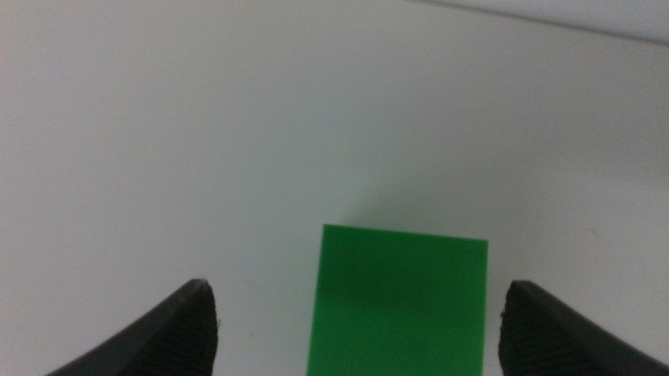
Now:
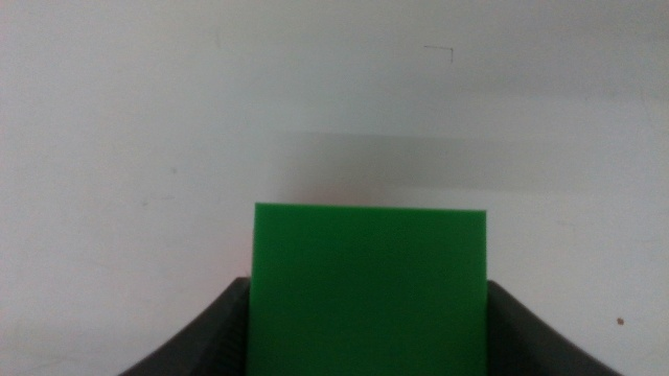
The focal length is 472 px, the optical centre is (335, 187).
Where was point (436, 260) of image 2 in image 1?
moved
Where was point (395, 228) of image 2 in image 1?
moved
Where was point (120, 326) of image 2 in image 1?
out of view
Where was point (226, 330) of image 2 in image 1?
on the gripper
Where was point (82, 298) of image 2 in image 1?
out of view
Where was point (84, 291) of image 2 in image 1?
out of view
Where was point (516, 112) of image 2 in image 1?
out of view
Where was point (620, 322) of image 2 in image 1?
out of view
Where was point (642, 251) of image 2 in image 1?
out of view
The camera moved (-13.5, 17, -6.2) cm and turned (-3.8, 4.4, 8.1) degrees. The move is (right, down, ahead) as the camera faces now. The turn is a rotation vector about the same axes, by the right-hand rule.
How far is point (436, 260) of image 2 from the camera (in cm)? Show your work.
Same point in image 1: it moved, so can't triangulate
Depth ~ 11.1 cm
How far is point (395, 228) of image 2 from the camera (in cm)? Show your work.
Same point in image 1: it moved, so can't triangulate
Depth ~ 11.2 cm
